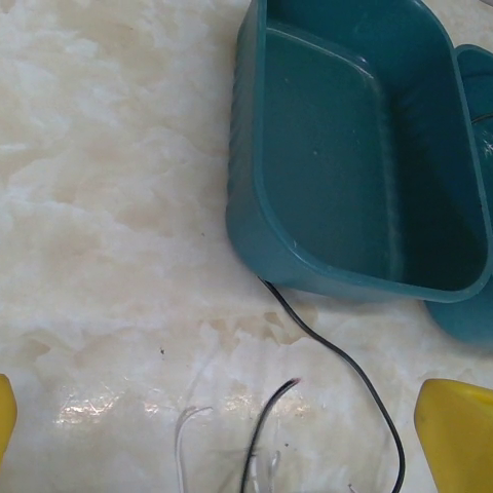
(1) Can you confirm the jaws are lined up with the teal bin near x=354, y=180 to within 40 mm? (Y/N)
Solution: N
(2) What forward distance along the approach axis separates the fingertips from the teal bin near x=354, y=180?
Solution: 230 mm along the approach axis.
